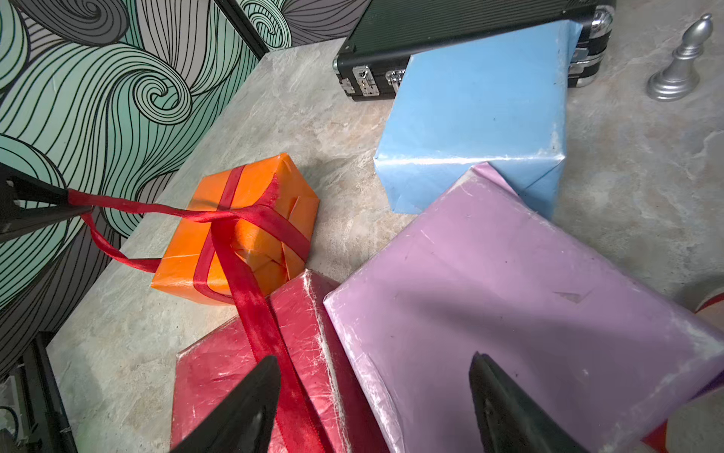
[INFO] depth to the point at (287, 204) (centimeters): 26.8
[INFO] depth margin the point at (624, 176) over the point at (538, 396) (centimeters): 10.0
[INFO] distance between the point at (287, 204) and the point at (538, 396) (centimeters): 24.1
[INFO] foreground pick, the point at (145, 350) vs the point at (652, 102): point at (652, 102)
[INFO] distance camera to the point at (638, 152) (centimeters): 21.4
